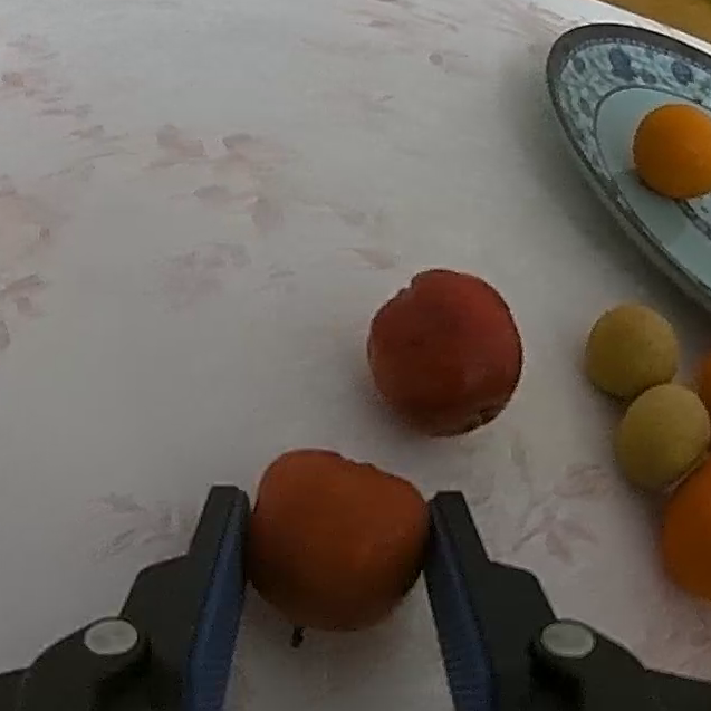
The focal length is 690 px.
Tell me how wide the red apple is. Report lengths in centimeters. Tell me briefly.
The estimated width of the red apple is 3 centimeters.
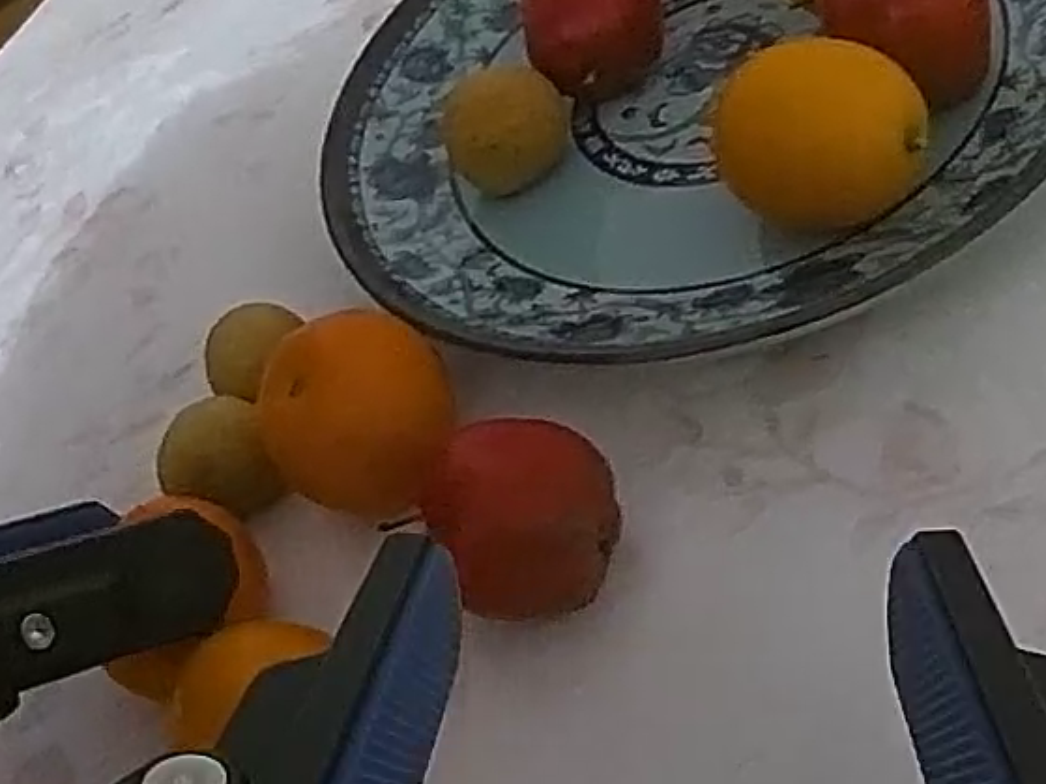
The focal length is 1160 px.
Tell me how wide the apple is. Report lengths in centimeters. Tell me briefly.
The estimated width of the apple is 3 centimeters.
